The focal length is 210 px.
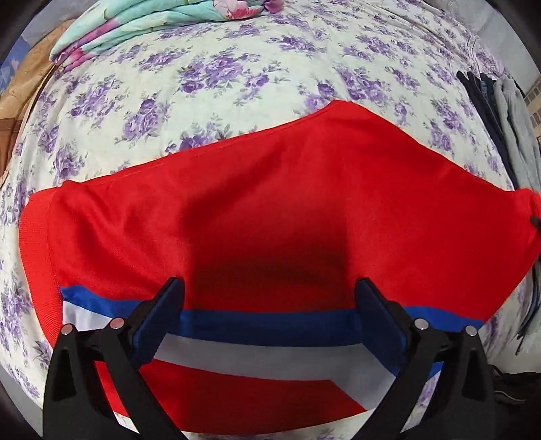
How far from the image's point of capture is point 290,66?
0.151 metres

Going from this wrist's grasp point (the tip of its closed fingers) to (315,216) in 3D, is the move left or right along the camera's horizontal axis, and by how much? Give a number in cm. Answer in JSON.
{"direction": "right", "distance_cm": 2.6}

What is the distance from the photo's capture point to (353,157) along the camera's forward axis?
0.399 ft

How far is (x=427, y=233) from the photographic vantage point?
0.119 meters

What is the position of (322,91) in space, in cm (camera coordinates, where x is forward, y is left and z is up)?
(14.5, -4.5, 10.9)

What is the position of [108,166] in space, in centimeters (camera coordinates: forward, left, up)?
(12.6, 12.8, 4.5)

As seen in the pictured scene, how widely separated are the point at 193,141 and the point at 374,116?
0.131 meters

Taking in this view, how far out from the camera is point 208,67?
154 mm

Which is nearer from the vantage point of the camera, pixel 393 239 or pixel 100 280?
pixel 100 280

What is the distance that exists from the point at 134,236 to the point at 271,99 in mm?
134

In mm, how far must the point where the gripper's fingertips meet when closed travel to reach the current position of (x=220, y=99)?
138

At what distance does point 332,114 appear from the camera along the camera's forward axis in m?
0.122

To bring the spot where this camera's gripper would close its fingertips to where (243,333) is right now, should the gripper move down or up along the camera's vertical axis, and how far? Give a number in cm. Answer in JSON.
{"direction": "down", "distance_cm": 2.4}

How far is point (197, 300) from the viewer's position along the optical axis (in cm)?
10.1

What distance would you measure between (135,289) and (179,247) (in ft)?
0.118

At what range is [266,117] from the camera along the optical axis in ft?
0.447

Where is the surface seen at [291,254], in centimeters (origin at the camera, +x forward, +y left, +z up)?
(10.7, -1.2, -1.7)

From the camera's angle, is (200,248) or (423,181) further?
(423,181)

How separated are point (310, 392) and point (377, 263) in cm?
8.4

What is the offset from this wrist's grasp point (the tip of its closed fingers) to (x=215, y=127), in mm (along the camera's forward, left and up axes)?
(4, 37, 102)

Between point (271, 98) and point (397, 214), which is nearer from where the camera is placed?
point (397, 214)

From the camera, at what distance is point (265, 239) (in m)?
0.107

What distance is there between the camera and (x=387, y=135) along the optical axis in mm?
124

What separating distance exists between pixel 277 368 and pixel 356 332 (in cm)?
4.8

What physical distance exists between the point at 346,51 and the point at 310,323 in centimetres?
30.3

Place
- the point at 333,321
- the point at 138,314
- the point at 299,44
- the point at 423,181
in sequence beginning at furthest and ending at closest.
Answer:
the point at 299,44 → the point at 423,181 → the point at 333,321 → the point at 138,314

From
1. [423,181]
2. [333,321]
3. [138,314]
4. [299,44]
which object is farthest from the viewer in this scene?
[299,44]
